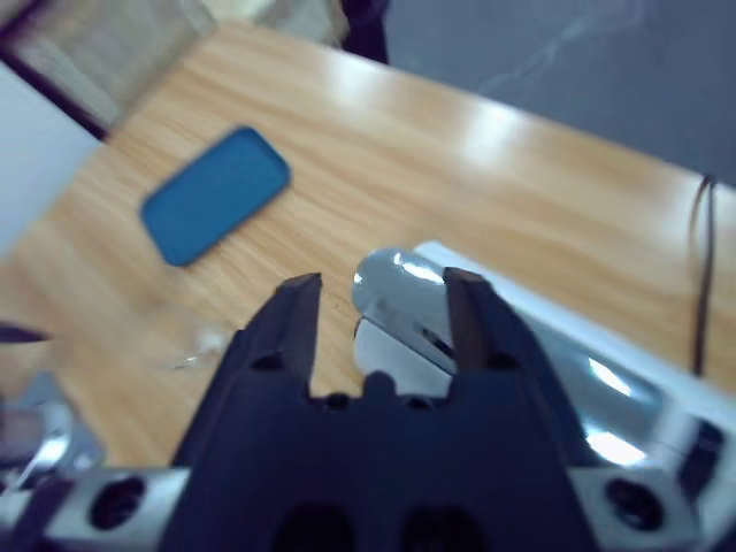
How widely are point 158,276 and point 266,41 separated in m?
0.501

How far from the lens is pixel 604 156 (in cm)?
44.3

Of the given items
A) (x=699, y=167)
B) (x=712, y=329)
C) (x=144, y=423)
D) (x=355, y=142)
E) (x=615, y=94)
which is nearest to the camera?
(x=712, y=329)

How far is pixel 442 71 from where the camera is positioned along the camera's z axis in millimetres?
1542

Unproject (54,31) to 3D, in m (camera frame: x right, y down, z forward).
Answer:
(-0.660, -0.532, 0.653)

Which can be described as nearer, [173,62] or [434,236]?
[434,236]

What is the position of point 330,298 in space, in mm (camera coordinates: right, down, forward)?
(-63, 8, 455)

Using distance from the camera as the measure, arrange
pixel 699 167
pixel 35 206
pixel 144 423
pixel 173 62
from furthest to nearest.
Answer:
1. pixel 699 167
2. pixel 173 62
3. pixel 35 206
4. pixel 144 423

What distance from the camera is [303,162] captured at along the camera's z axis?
0.542 metres

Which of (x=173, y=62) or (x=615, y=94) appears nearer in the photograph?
(x=173, y=62)

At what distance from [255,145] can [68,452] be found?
517 mm

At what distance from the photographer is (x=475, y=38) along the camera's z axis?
5.159 ft

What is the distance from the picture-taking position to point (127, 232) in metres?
0.566

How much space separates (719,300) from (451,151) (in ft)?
1.192

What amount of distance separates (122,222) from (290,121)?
0.333 meters

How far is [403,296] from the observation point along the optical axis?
0.627ft

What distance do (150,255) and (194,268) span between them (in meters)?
0.092

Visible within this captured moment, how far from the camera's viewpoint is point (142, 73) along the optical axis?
0.815 metres

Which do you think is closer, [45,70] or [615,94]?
[45,70]

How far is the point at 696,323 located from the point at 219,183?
665 millimetres

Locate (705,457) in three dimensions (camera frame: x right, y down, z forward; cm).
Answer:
(14.3, 7.2, 14.4)

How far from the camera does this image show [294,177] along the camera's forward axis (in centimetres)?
53.5

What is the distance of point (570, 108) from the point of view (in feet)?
4.427
